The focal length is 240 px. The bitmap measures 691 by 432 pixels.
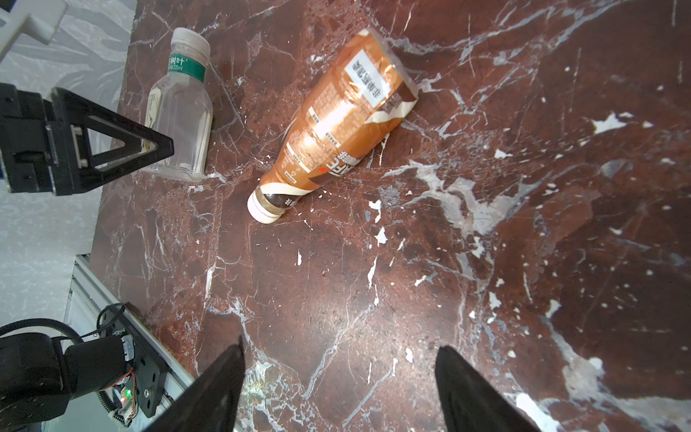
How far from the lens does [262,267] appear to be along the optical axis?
0.25 metres

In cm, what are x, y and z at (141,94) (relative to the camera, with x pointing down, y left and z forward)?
(-20.6, 34.5, 43.1)

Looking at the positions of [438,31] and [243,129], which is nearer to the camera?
[438,31]

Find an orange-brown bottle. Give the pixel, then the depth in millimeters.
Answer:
(343, 124), 153 millimeters

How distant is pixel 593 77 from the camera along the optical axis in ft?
0.45

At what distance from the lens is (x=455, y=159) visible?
0.17m

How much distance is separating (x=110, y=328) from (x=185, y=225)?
0.23 meters

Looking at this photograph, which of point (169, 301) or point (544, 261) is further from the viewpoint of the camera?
point (169, 301)

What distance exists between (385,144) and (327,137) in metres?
0.06

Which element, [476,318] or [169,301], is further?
[169,301]

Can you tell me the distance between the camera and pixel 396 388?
0.582ft

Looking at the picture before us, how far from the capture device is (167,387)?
32.3 cm

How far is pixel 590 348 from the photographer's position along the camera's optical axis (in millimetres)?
130

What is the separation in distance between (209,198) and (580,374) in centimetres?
35.6

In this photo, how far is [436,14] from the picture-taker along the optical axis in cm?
18.3

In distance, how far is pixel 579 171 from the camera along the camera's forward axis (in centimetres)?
13.7

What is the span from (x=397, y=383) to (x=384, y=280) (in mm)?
69

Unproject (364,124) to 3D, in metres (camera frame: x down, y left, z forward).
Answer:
(-0.055, -0.017, 0.152)
